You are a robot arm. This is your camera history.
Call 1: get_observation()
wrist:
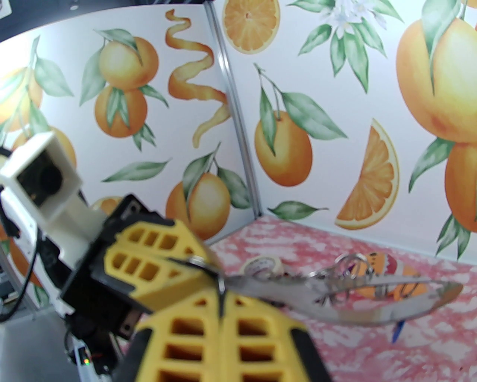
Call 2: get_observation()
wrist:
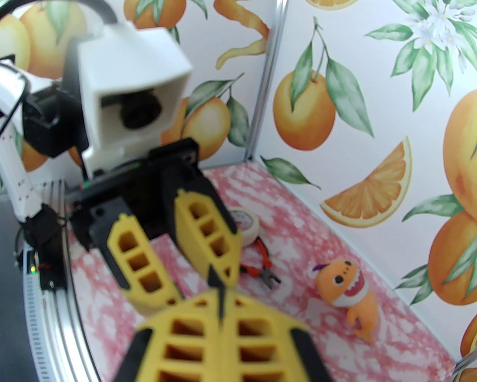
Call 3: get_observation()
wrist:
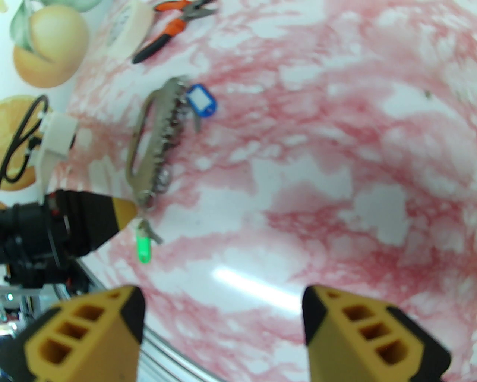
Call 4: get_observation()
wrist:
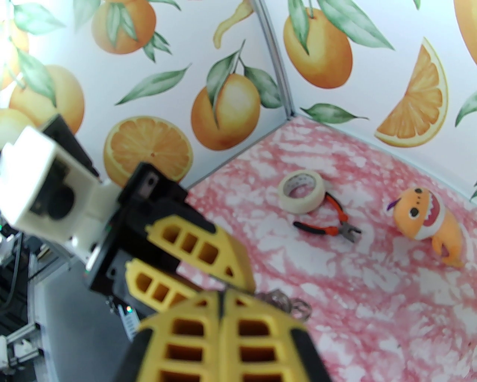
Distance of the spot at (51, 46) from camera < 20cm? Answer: No.
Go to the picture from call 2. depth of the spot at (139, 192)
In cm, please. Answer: Around 14.5cm.
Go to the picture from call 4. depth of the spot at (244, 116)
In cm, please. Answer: Around 87.3cm.
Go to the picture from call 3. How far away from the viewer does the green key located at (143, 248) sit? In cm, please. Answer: Around 25.7cm.
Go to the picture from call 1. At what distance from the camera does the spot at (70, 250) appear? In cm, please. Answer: Around 14.2cm.
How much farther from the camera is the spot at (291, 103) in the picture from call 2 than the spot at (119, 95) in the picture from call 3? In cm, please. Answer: 44.5cm.
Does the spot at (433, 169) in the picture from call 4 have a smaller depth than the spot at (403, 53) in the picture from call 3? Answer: No.
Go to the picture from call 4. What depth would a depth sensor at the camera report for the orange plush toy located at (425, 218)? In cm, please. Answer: Around 34.6cm.
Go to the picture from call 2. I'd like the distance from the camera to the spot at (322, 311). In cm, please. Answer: Around 46.0cm.
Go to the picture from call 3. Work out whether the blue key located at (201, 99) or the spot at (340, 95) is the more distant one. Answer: The blue key located at (201, 99).
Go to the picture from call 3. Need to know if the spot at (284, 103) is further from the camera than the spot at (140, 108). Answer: No.
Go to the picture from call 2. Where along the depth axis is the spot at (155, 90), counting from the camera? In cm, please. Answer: Around 8.8cm.
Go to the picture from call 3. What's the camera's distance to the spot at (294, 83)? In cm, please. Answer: Around 19.2cm.
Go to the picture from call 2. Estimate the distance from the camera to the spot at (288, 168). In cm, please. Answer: Around 86.7cm.
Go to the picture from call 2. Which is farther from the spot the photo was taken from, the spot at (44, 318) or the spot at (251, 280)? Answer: The spot at (251, 280).
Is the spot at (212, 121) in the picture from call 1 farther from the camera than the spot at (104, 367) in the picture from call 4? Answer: Yes.
